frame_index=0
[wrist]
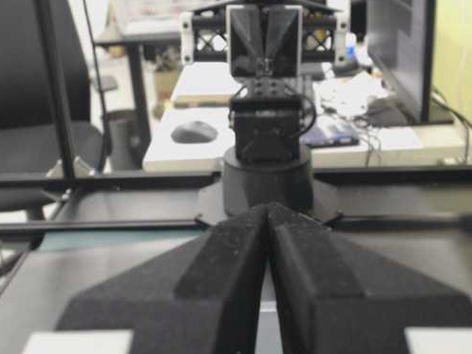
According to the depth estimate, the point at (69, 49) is 1682mm from the camera.
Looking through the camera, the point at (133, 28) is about 1964mm away.
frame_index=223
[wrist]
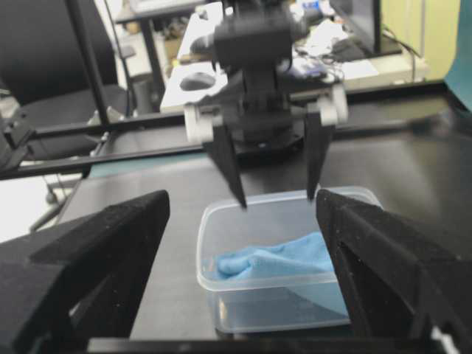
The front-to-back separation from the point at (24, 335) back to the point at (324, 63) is 1112mm.
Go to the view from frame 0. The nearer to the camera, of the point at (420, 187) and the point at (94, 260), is the point at (94, 260).
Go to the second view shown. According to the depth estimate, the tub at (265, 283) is 446mm from the camera.
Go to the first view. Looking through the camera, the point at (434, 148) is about 1125mm away.
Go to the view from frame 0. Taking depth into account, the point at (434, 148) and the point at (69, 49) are 1024mm apart.
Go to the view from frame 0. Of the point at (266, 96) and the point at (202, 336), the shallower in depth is the point at (202, 336).
